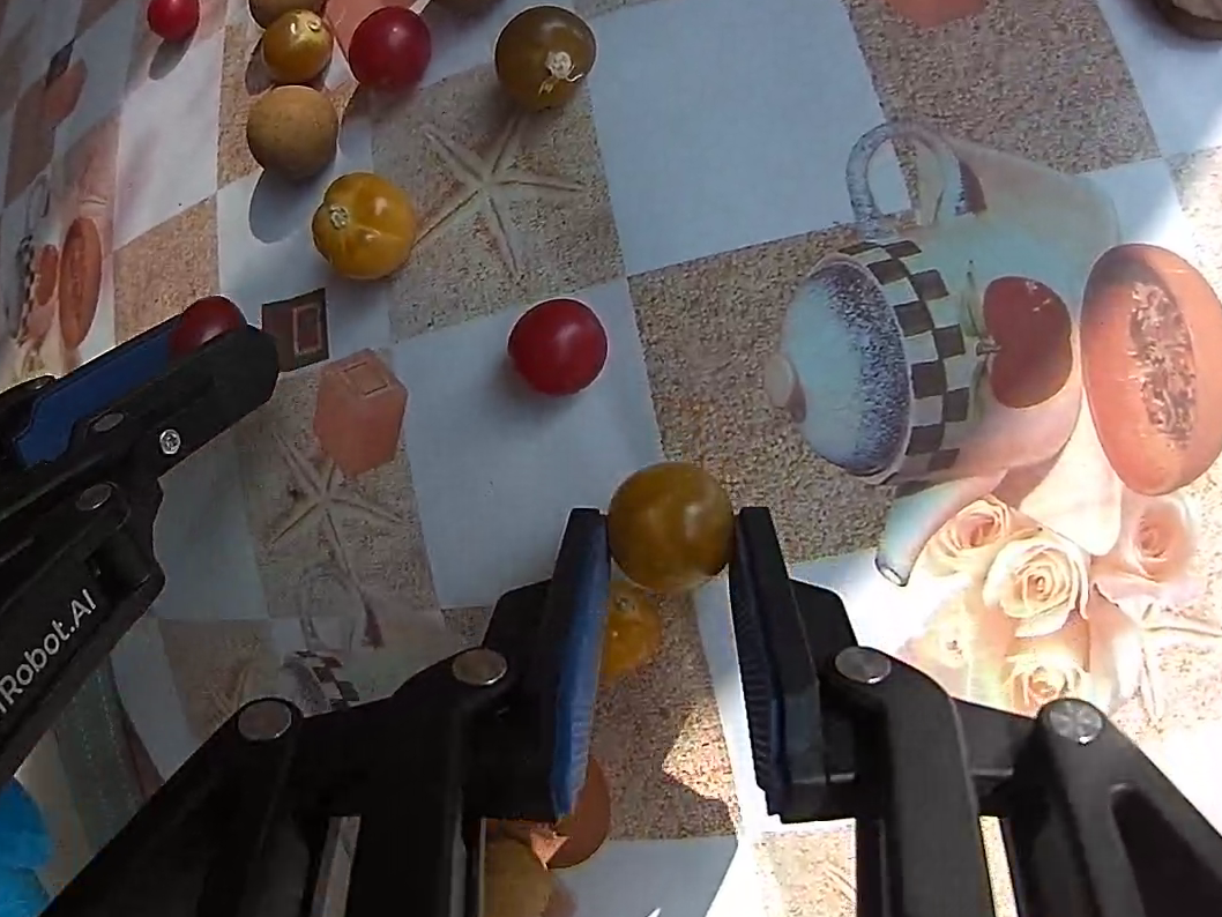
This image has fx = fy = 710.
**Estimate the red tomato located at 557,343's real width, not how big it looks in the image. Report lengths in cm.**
1.9 cm or so.

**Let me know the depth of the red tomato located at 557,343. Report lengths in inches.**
It's roughly 5.5 in from the lens.

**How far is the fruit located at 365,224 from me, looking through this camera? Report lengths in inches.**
Estimated at 5.8 in.

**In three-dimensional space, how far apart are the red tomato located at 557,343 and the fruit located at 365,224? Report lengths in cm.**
Estimated: 5.3 cm.

